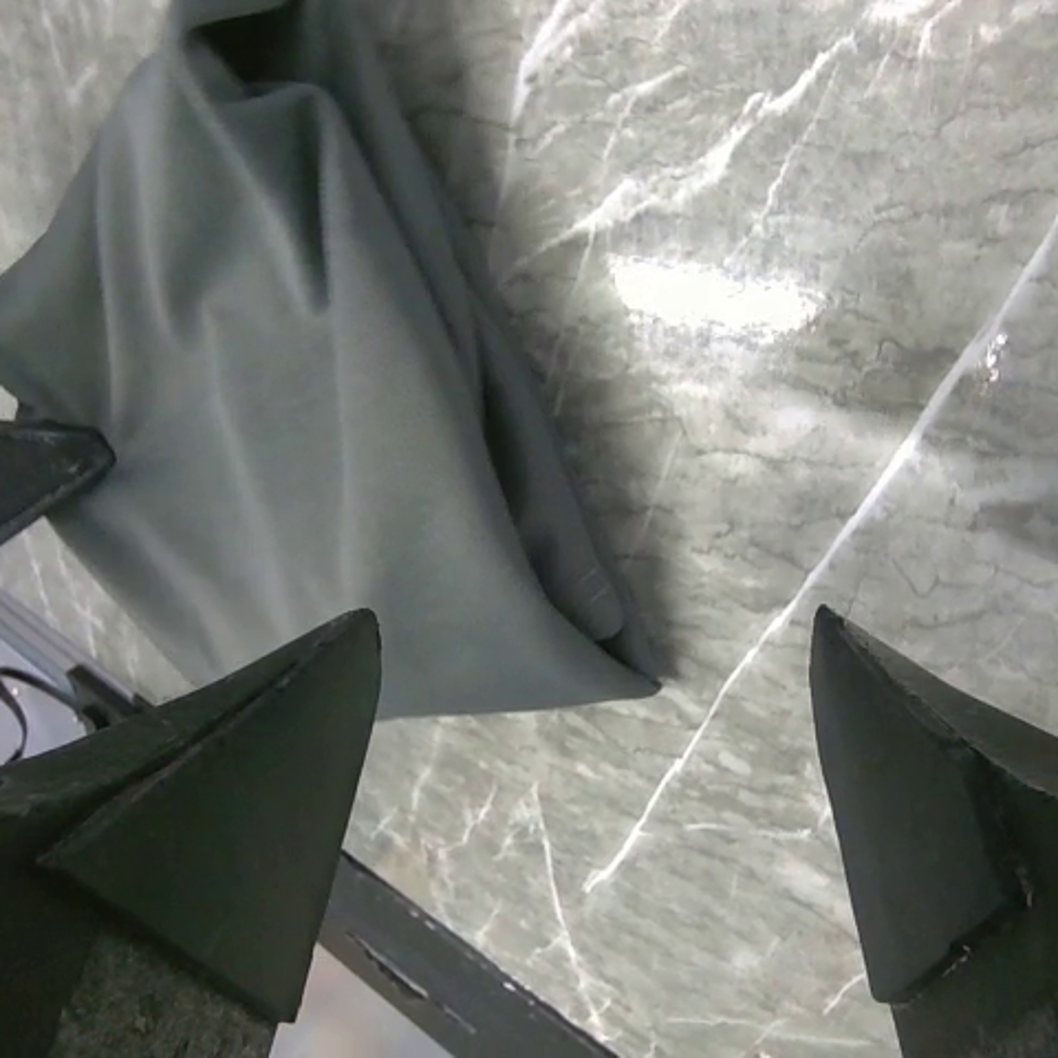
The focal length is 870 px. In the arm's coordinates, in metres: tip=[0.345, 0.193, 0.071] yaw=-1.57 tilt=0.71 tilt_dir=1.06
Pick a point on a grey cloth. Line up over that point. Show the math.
Grey cloth: pixel (254, 296)
Going straight down, the gripper lands at: (762, 494)
Gap right in the image ≈ -0.136 m
Gap up in the image ≈ 0.028 m
Image right, in the arm's axes = (cos(yaw), sin(yaw)) = (cos(-1.57), sin(-1.57)) = (0.001, -1.000)
Image up, in the arm's axes = (-sin(yaw), cos(yaw)) = (1.000, 0.001)
Move = gap right × image right + gap up × image up = -0.136 × (0.001, -1.000) + 0.028 × (1.000, 0.001) = (0.028, 0.136) m
Target = tip + move = (0.345, 0.193) + (0.028, 0.136) = (0.373, 0.329) m
Length of the move = √(0.028² + 0.136²) = 0.139 m
Lined up before moving (within 0.02 m)? 0.139 ≥ 0.02, so no
